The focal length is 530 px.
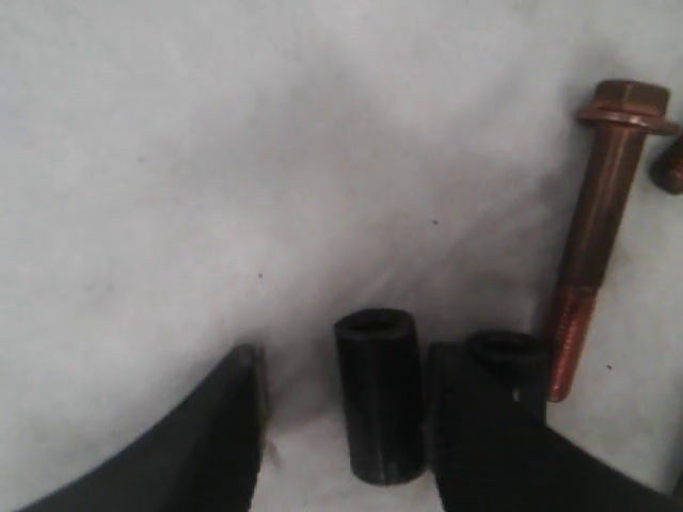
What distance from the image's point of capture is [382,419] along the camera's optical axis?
0.109 metres

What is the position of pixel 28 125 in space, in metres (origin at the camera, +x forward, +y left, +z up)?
(0.112, 0.066, 0.023)

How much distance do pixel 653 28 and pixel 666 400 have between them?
94mm

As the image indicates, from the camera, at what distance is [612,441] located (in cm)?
13.9

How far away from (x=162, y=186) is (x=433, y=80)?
2.64 inches

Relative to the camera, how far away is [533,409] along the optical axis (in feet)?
0.364

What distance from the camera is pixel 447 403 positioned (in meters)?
0.097

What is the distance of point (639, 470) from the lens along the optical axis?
0.461 ft

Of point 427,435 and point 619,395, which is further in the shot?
point 619,395

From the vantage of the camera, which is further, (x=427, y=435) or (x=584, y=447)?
(x=584, y=447)

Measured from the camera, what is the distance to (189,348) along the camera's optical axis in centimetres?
12.4

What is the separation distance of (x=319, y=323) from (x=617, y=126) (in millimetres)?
79

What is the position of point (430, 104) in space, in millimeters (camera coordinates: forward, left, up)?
(125, -21, 31)

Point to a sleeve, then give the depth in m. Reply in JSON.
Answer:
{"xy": [379, 394], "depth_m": 0.108}

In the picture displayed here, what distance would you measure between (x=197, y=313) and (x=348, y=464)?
5.3 centimetres

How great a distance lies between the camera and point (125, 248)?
119 millimetres

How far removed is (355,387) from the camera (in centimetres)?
11.0
